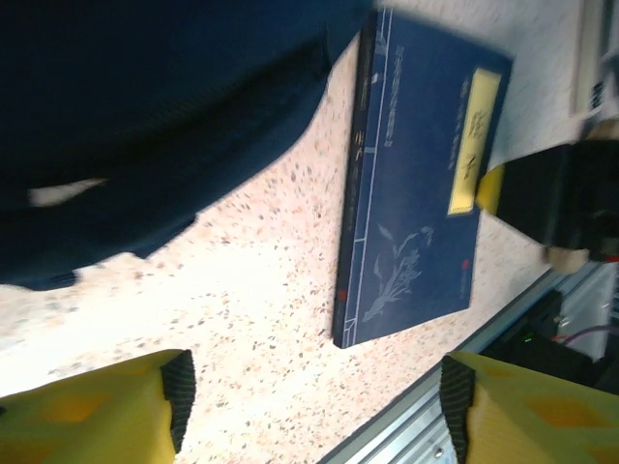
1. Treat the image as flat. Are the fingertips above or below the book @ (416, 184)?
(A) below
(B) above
A
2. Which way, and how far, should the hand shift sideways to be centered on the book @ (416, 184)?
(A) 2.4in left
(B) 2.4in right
B
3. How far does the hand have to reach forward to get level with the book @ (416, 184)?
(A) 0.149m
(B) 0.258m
A
